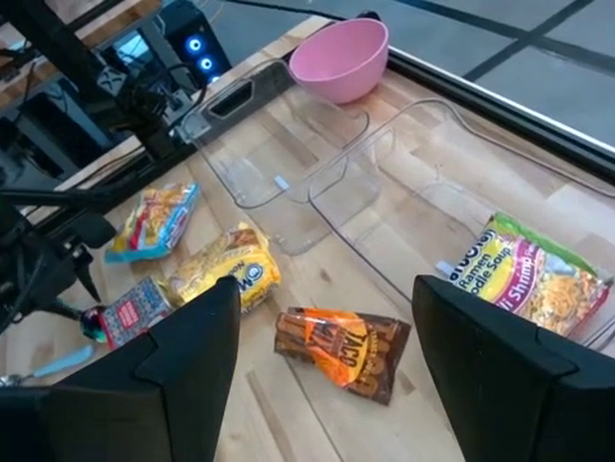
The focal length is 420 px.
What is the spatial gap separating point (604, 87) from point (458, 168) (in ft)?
5.076

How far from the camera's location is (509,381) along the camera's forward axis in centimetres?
7.5

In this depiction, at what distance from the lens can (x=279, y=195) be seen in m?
0.567

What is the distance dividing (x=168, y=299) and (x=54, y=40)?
0.359 metres

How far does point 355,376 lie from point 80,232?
1.211ft

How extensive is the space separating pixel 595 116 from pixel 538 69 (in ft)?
1.226

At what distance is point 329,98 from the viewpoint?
24.02 inches

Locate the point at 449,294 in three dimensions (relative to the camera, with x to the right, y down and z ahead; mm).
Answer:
(33, 15, 99)

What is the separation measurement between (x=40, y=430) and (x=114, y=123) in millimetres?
651

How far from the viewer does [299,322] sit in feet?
1.305

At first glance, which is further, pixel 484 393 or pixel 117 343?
pixel 117 343

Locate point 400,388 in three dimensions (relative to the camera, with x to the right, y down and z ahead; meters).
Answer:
(0.081, 0.137, 0.365)

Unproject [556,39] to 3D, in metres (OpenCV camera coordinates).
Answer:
(1.111, -0.855, 1.869)

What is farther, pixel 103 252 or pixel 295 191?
pixel 103 252

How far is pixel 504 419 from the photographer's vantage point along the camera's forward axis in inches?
3.03

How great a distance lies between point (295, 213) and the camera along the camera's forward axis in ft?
1.765

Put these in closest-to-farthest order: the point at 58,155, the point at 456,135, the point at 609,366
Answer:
1. the point at 609,366
2. the point at 456,135
3. the point at 58,155

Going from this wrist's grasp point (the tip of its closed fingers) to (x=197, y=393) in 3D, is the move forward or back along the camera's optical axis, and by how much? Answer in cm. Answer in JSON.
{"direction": "back", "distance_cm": 3.4}

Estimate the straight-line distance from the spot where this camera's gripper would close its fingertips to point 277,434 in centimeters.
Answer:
31.7

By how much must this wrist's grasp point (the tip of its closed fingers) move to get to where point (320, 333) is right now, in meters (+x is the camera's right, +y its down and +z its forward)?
(0.005, 0.078, 0.284)

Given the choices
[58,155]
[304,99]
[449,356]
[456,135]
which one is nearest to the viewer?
[449,356]

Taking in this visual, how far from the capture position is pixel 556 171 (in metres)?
0.439

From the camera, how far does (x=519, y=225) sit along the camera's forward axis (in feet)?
1.283

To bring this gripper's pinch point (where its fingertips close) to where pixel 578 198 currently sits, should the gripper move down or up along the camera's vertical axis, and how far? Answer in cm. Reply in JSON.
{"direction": "up", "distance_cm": 5.1}

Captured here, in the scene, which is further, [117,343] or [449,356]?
[117,343]

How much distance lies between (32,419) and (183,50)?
2510mm

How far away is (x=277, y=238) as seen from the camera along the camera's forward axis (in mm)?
522
